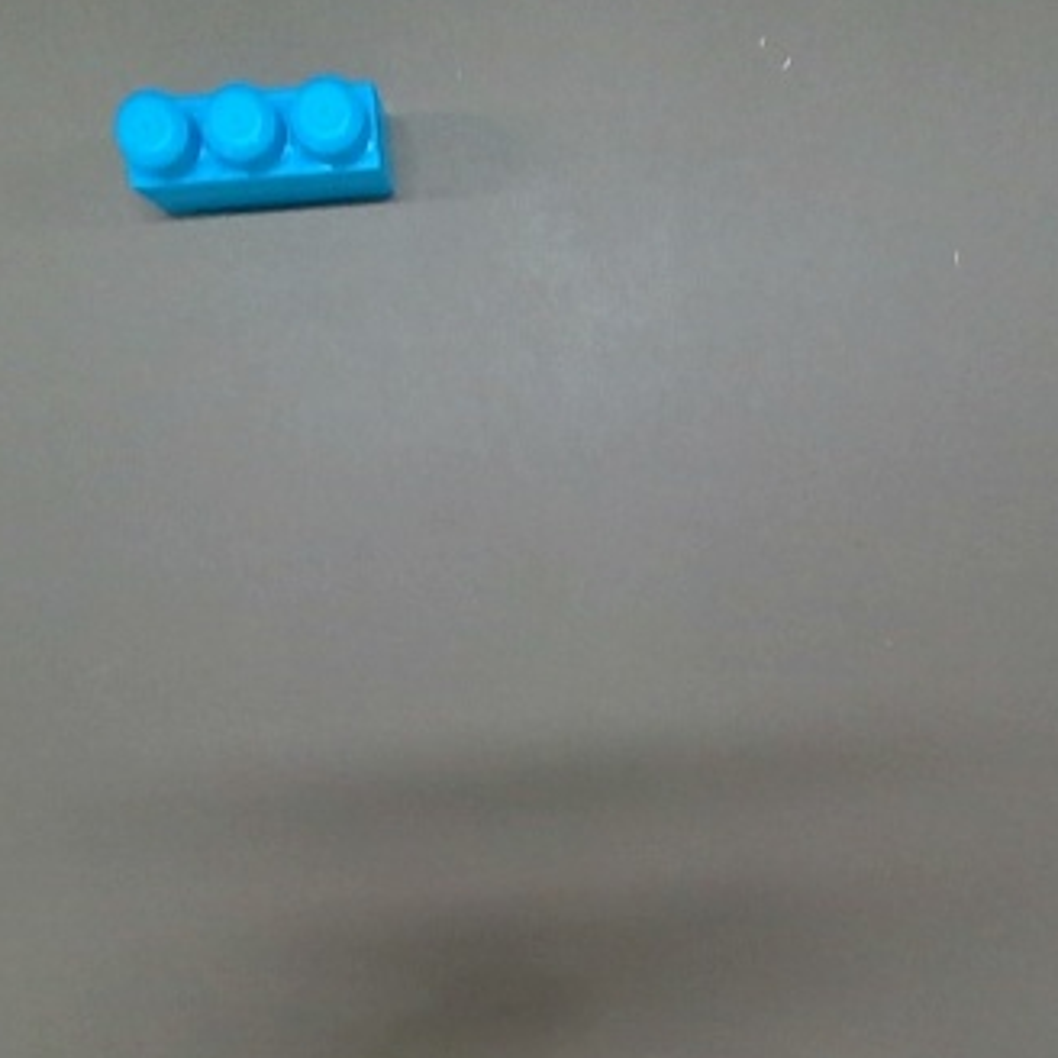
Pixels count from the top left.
<question>If the goal is to get the blue three-stud brick @ (246, 146) farther from the photo's vertical midline, should I tap its right or left side?</question>
<answer>right</answer>
<question>Suppose the planner mirrors the frame horizontally. Which side, left or right, holds the blue three-stud brick @ (246, 146)?</question>
<answer>right</answer>
